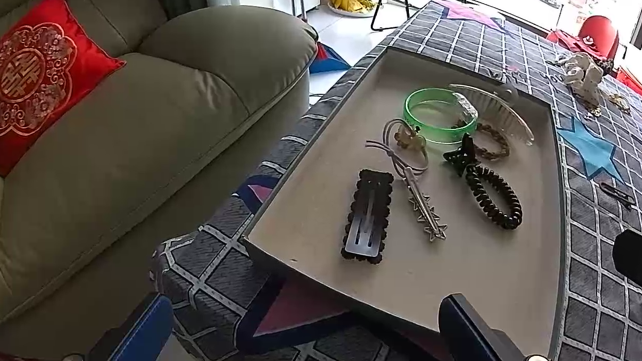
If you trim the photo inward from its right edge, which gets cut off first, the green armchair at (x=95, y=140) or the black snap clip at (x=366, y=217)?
The black snap clip.

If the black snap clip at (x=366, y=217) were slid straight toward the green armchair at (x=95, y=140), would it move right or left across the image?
Left.

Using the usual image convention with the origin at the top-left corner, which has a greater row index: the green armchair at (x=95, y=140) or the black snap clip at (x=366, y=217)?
The black snap clip.

